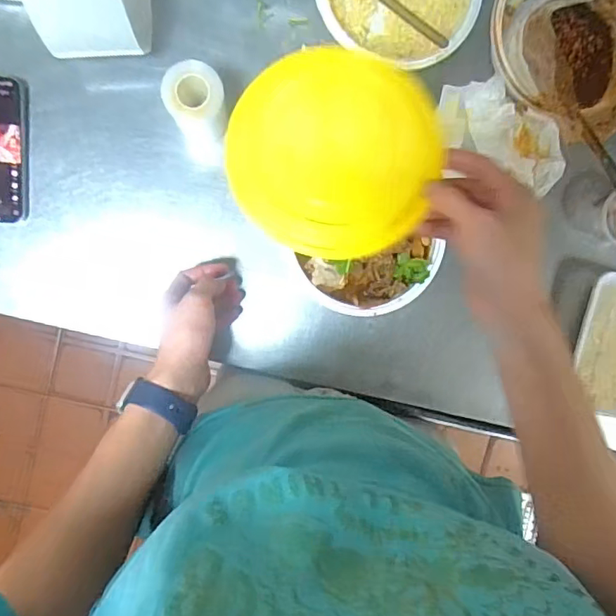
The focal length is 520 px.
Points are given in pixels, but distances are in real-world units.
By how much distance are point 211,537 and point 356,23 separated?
53.7 centimetres

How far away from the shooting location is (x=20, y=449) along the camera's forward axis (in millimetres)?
1432

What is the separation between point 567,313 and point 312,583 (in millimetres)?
530

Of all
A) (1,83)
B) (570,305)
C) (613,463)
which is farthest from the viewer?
(570,305)

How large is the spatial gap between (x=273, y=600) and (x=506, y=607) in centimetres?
11.1

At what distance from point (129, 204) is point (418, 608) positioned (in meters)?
0.488

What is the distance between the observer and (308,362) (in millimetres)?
614

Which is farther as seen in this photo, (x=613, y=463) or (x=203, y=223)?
(x=203, y=223)

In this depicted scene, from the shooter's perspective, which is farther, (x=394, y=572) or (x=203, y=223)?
(x=203, y=223)

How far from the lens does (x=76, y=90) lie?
1.846ft

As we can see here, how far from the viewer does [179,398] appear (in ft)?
1.430

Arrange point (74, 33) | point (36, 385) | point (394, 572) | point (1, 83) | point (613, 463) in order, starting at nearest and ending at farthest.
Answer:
point (394, 572) < point (613, 463) < point (74, 33) < point (1, 83) < point (36, 385)

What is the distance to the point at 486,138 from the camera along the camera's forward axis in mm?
580

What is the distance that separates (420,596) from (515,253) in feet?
0.726

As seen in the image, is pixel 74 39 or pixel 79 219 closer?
pixel 74 39

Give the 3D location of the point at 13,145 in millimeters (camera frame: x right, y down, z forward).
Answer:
(-299, -164, 550)

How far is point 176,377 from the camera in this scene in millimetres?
434

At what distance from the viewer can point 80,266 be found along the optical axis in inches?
22.68

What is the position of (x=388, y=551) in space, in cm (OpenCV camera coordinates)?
(4.4, 13.3, 27.5)

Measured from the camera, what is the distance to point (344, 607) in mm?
239

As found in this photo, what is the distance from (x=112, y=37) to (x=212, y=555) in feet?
1.512

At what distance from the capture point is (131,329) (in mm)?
590

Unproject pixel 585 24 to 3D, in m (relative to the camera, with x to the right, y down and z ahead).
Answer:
(0.293, -0.299, 0.541)
